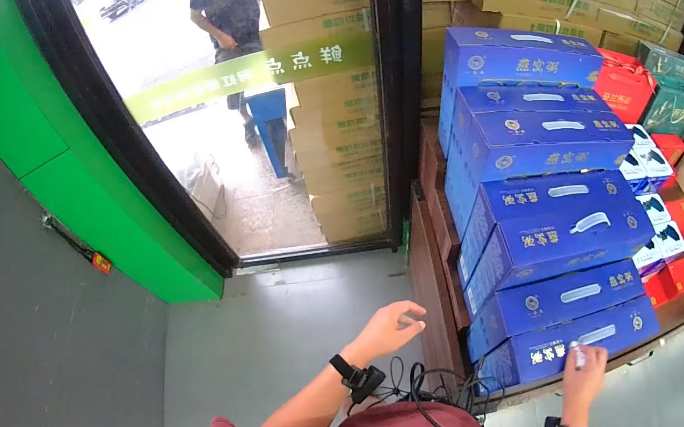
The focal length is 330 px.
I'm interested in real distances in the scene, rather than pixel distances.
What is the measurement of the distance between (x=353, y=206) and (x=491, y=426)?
125.4 cm

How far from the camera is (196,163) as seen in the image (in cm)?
177.5

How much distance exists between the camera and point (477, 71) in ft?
2.002

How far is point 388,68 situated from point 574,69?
1.575 ft

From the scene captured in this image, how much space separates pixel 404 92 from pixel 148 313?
1515mm

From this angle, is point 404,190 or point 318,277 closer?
point 404,190

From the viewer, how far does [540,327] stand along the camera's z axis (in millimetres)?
523

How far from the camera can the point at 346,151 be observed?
50.21 inches

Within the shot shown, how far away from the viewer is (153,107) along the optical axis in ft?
3.082

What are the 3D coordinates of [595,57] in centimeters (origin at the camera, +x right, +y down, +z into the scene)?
(58.2, -38.0, 53.8)

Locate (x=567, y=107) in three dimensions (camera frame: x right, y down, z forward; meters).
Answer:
(0.487, -0.241, 0.570)

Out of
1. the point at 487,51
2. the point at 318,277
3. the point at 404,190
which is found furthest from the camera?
the point at 318,277

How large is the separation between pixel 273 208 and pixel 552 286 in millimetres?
1649

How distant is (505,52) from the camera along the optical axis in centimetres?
56.6

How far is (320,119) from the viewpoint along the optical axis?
6.190ft

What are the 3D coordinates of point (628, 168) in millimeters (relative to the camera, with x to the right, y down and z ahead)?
(732, -127, 607)

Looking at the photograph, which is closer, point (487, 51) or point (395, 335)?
point (395, 335)

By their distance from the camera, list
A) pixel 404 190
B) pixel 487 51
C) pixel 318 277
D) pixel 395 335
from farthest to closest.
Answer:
pixel 318 277 → pixel 404 190 → pixel 487 51 → pixel 395 335

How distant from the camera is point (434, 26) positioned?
2.998 ft

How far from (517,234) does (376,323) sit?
0.292m

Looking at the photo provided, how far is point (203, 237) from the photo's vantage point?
1369mm

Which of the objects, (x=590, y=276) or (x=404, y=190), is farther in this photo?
(x=404, y=190)

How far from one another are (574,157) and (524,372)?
43.6cm
